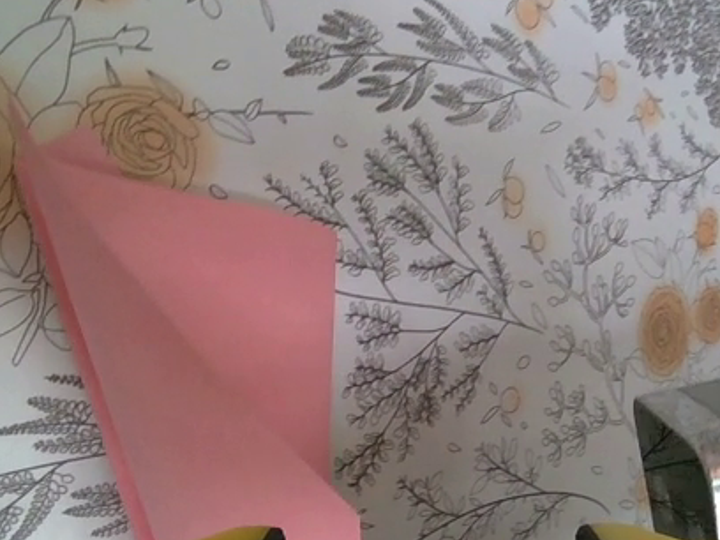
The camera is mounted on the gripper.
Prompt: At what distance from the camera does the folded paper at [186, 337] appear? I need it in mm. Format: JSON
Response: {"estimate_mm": 161}

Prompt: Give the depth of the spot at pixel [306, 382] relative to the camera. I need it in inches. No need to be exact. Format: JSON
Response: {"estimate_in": 7}

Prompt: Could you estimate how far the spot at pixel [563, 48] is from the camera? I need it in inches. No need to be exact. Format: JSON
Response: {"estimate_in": 9}

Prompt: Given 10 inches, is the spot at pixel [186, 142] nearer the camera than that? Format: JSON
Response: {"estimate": true}

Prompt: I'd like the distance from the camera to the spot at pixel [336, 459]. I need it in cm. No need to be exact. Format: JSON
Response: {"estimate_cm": 19}

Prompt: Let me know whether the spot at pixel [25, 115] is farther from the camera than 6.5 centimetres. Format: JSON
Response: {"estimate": true}

